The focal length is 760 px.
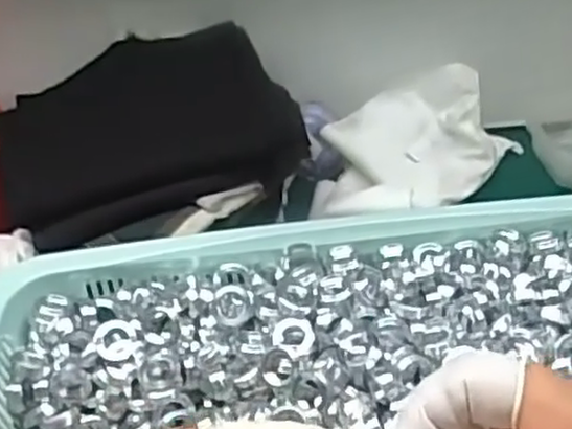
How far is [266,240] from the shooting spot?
0.450 m

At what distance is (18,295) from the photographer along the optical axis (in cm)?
41.6

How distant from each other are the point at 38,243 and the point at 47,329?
14.0 cm

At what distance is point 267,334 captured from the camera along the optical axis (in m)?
0.399

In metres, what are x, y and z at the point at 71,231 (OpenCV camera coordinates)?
(-0.151, 0.012, 0.539)

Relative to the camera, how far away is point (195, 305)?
0.413 meters

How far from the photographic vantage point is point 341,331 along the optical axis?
1.261 feet

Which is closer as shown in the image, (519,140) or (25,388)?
(25,388)

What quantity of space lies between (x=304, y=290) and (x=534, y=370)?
206 mm

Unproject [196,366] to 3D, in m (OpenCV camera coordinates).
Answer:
(-0.048, 0.081, 0.406)

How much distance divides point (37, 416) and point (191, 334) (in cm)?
8.9

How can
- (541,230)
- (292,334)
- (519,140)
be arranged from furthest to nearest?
(519,140), (541,230), (292,334)

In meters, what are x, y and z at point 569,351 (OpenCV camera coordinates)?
(0.138, 0.066, 0.368)

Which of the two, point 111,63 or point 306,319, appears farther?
point 111,63

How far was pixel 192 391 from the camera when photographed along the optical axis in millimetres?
406

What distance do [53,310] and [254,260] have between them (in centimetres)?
11.2

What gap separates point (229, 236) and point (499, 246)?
6.18 inches

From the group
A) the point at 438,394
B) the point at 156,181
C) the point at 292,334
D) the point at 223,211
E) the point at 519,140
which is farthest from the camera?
the point at 519,140

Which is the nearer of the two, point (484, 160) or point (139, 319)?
point (139, 319)

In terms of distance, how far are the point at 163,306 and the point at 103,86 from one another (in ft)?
0.782

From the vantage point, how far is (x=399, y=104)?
2.104 feet

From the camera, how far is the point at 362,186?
598 millimetres

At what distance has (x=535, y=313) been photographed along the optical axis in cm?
38.7
